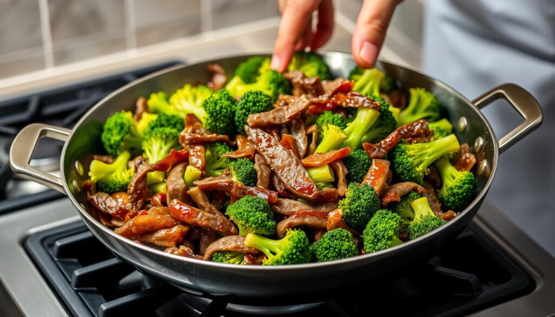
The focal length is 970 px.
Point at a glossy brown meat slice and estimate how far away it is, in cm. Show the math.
Pixel: (283, 164)
Edge pixels: (249, 127), (315, 198)
Size in the image = sqrt((315 - 249)^2 + (198 - 127)^2) = 97 px
Actual size: about 7.9 cm
Depth = focal length * actual size / size in the image = 970 * 7.9 / 97 = 79.0 cm
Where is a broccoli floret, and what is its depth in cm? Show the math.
Pixel: (282, 248)
Edge pixels: (245, 245), (309, 250)
Size in the image = sqrt((309 - 245)^2 + (250 - 245)^2) = 64 px
Actual size: about 4.9 cm
Depth = focal length * actual size / size in the image = 970 * 4.9 / 64 = 74.3 cm
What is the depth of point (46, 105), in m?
1.086
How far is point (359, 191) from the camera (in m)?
0.760
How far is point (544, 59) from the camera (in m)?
1.021
